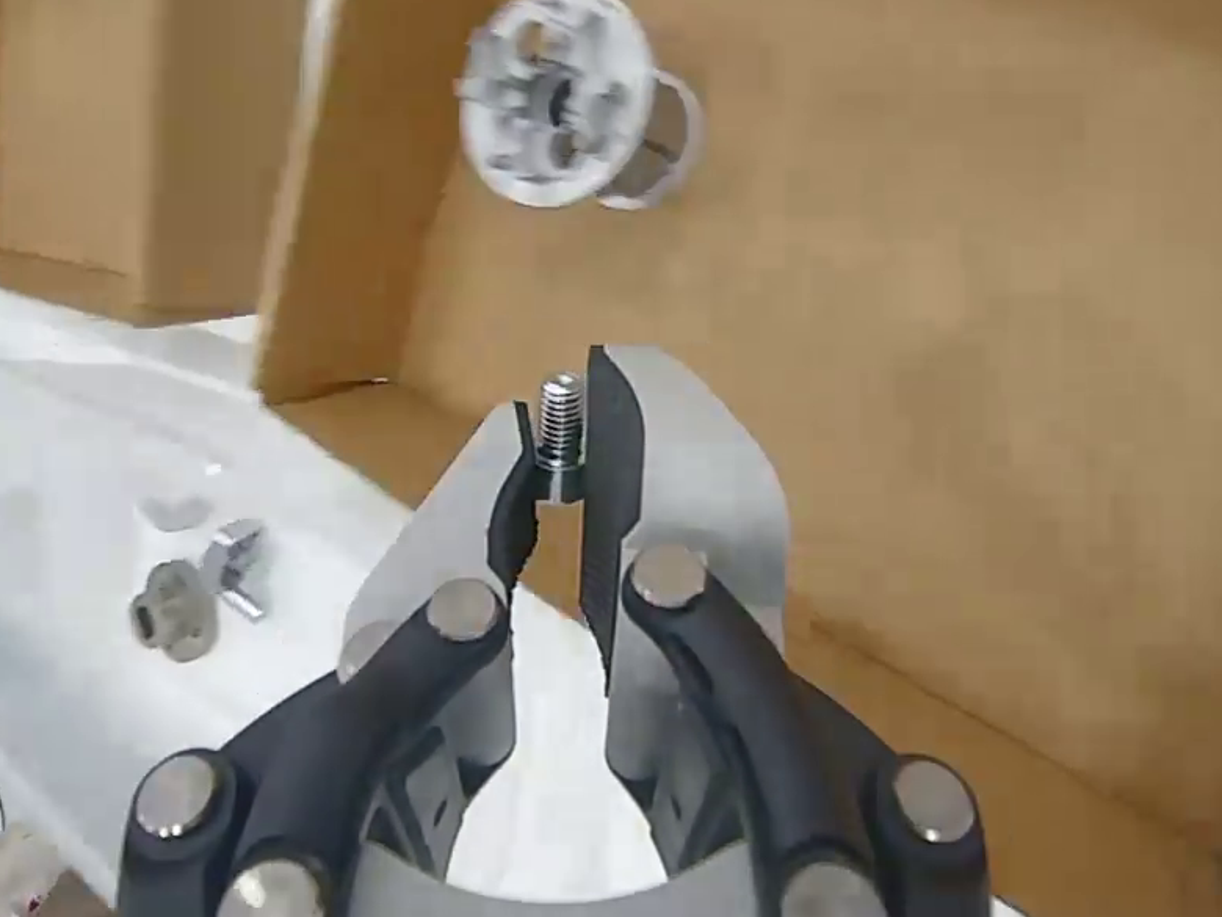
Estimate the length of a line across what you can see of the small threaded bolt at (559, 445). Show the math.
Physical span ~ 1.9 cm
Endpoints: (556, 501), (563, 374)
Apparent span = sqrt((563 - 556)**2 + (501 - 374)**2) = 127 px
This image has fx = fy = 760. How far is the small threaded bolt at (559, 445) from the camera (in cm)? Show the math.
Depth = focal length * physical span / apparent span = 760 * 1.9 / 127 = 11.4 cm
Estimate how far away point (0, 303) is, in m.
0.51
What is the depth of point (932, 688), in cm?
21.1
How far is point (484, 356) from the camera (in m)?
0.29
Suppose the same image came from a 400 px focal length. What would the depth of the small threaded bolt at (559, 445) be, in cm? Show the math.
Depth = focal length * physical span / apparent span = 400 * 1.9 / 127 = 6.0 cm
